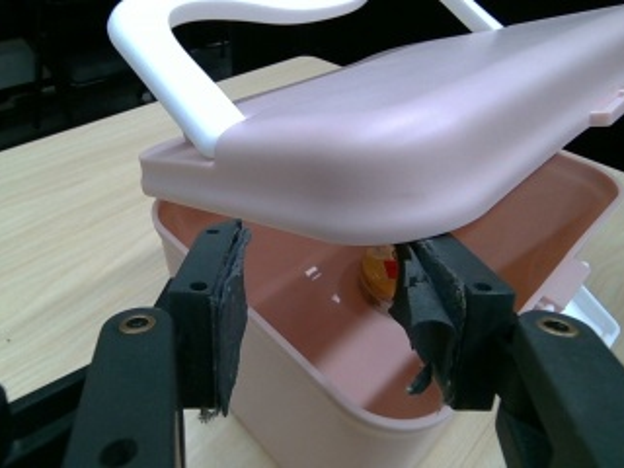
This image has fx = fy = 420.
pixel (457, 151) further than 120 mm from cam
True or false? false
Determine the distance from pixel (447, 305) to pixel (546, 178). about 230 mm
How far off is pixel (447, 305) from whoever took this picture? about 79 mm
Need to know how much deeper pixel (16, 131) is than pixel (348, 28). about 343 mm
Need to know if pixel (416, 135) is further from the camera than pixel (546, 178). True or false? false
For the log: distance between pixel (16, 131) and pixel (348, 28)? about 1376 mm
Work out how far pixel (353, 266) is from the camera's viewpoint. about 351 mm
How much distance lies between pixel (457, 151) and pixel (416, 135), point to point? about 11 mm
